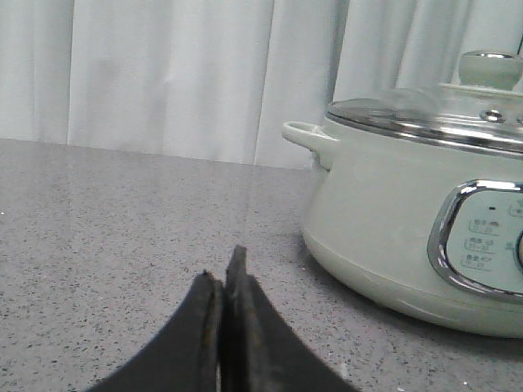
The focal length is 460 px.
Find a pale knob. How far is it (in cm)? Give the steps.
Location: (490, 68)
Edges: (488, 88), (493, 51)
Apparent size = sqrt((493 - 488)**2 + (88 - 51)**2) = 37 px
Actual size ~ 2.7 cm
Distance = focal length * actual size / apparent size = 460 * 2.7 / 37 = 33.6 cm
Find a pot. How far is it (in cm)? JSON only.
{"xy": [416, 214], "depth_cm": 29.7}
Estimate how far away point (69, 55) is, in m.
0.717
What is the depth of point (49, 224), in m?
0.437
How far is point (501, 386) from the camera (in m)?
0.273
